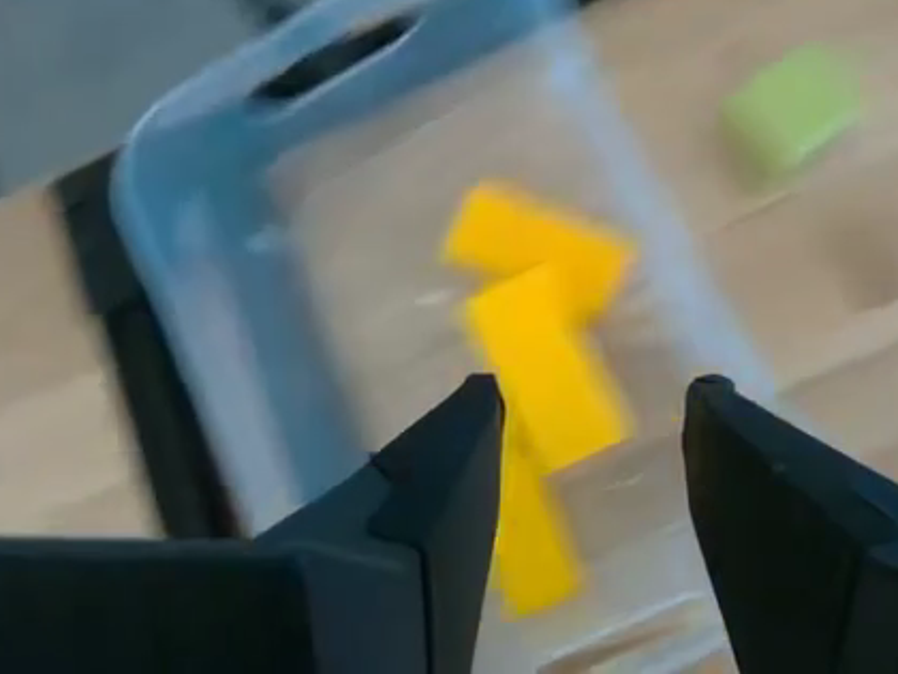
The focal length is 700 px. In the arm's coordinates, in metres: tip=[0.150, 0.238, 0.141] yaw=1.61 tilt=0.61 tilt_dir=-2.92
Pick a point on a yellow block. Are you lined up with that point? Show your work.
Yellow block: at (533, 553)
Where the gripper would land if lowered vertically: (603, 443)
Error right in the picture: about -0.025 m
Error up in the picture: about -0.034 m
Picture right, in the arm's axes = (cos(yaw), sin(yaw)) = (cos(1.61), sin(1.61)) = (-0.039, 0.999)
Picture up, in the arm's axes = (-sin(yaw), cos(yaw)) = (-0.999, -0.039)
Move = error right * picture right + error up * picture up = -0.025 * (-0.039, 0.999) + (-0.034) * (-0.999, -0.039) = (0.035, -0.024) m
Goal = tip + move = (0.150, 0.238) + (0.035, -0.024) = (0.185, 0.214) m
Distance to move = sqrt(0.035^2 + (-0.024)^2) = 0.042 m
Lined up (within 0.02 m)? 0.042 >= 0.02, so no
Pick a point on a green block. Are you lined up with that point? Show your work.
Green block: at (790, 110)
Where the gripper would land if lowered vertically: (603, 443)
Error right in the picture: about 0.062 m
Error up in the picture: about 0.102 m
Picture right, in the arm's axes = (cos(yaw), sin(yaw)) = (cos(1.61), sin(1.61)) = (-0.039, 0.999)
Picture up, in the arm's axes = (-sin(yaw), cos(yaw)) = (-0.999, -0.039)
Move = error right * picture right + error up * picture up = 0.062 * (-0.039, 0.999) + 0.102 * (-0.999, -0.039) = (-0.104, 0.058) m
Goal = tip + move = (0.150, 0.238) + (-0.104, 0.058) = (0.046, 0.296) m
Distance to move = sqrt((-0.104)^2 + 0.058^2) = 0.119 m
Lined up (within 0.02 m)? 0.119 >= 0.02, so no
